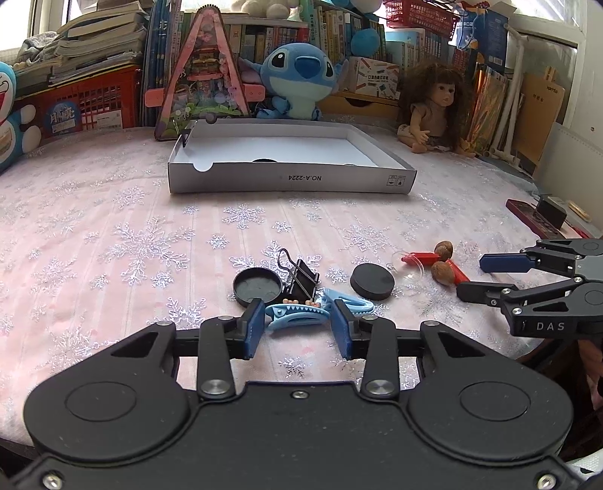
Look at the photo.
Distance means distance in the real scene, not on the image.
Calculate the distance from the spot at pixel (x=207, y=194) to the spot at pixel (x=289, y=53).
33.2 centimetres
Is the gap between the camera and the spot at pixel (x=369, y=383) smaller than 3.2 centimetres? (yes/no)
no
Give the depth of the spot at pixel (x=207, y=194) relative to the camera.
28.7 centimetres
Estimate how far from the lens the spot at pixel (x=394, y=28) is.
62.3 centimetres
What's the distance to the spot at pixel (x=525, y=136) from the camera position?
64.1 centimetres
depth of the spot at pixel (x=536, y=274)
24.2 centimetres
